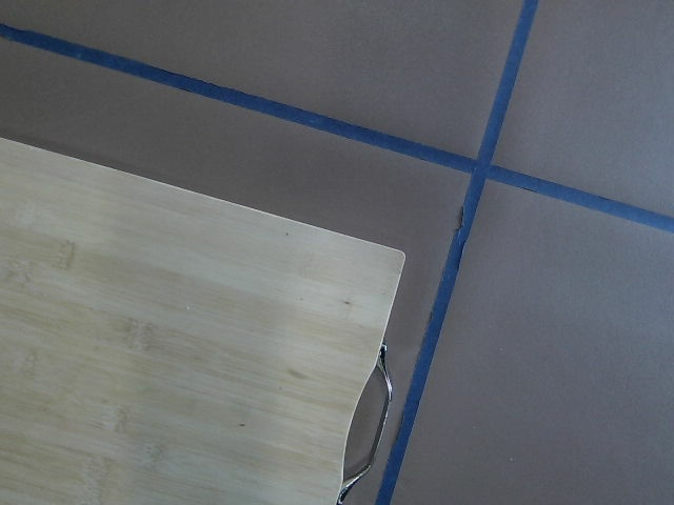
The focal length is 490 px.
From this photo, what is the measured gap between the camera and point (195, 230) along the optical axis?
0.333 m

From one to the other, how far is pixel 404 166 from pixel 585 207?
0.135 metres

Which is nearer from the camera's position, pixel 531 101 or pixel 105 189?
pixel 105 189

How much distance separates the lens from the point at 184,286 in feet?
1.089

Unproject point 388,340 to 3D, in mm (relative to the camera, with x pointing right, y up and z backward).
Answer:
(36, -64, -350)

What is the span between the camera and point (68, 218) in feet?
1.076

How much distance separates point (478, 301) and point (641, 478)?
0.596 feet

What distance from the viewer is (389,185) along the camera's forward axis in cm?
34.8

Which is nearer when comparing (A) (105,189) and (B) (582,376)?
(A) (105,189)

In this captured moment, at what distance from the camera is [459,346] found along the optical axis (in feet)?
1.155

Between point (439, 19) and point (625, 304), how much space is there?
0.811 feet

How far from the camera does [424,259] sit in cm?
35.0

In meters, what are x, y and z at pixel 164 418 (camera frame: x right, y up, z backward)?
(-0.119, -0.115, -0.333)

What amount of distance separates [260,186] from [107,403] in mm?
181

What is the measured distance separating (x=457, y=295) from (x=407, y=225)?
62 millimetres

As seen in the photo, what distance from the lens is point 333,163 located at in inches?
13.62

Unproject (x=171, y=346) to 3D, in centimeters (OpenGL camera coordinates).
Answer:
(-11.4, -6.5, -33.2)

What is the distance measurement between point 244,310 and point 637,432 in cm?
30.2

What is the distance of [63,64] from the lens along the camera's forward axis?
33.8cm

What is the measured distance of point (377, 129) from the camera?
347 millimetres
